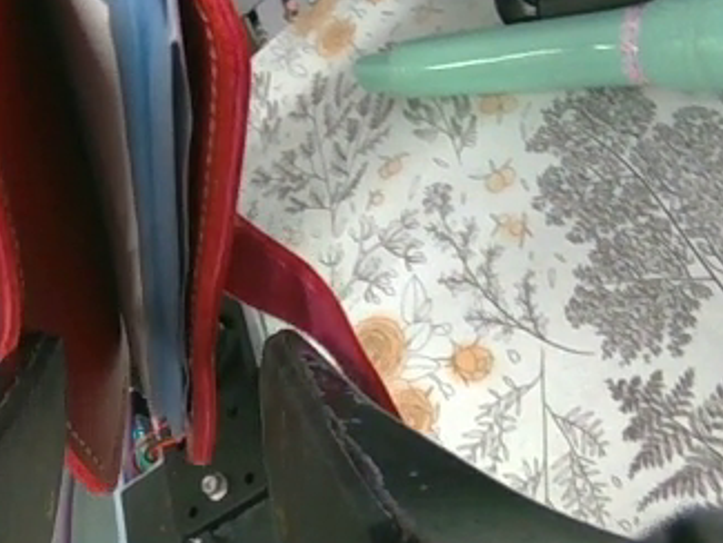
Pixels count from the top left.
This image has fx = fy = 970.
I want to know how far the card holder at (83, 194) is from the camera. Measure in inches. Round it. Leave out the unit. 5
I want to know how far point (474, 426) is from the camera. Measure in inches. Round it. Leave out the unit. 18
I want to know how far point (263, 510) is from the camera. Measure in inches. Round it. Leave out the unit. 19
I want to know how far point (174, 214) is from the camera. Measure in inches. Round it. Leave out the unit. 5
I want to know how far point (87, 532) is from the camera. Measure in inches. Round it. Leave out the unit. 22
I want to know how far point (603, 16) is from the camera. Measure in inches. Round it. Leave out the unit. 18
